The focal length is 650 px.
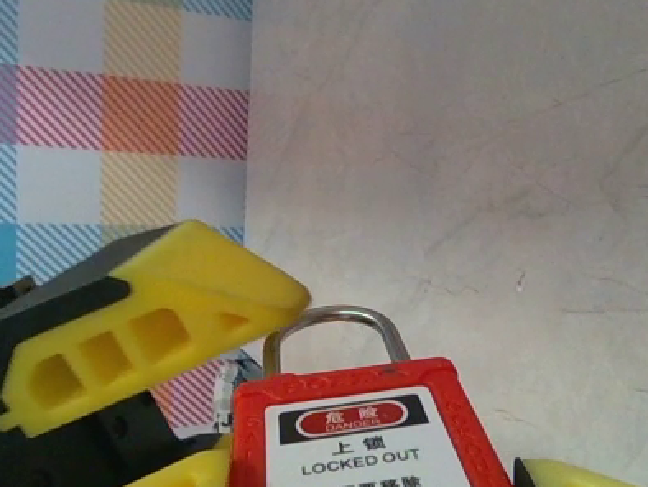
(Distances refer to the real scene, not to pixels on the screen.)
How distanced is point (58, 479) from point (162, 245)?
0.232ft

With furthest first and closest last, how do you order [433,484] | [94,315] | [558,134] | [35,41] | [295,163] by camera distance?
[35,41], [295,163], [558,134], [94,315], [433,484]

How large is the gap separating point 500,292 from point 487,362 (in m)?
0.042

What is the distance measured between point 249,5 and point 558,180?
623 mm

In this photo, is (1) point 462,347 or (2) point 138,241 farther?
(1) point 462,347

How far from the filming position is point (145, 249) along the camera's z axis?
0.459 feet

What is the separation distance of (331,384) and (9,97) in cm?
74.6

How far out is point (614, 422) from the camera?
0.270 meters

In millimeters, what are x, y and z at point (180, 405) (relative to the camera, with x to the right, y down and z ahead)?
(-183, 208, 839)

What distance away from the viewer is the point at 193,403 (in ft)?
2.775

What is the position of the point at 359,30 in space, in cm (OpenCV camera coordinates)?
(2.8, -16.7, 50.7)

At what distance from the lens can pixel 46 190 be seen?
2.483 feet

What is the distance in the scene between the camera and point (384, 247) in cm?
46.6

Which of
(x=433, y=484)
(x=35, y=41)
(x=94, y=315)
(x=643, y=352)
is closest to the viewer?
(x=433, y=484)

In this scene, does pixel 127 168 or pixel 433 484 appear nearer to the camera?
pixel 433 484

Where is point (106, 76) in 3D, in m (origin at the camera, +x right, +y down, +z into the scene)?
(-0.252, -0.194, 0.770)

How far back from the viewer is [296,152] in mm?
636

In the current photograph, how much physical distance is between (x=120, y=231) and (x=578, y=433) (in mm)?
626

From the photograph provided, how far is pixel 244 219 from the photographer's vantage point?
84.8 cm

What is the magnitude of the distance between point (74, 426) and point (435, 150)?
288 mm

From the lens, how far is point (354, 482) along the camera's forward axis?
0.263 feet

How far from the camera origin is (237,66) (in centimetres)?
82.8

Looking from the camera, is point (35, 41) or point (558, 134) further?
point (35, 41)
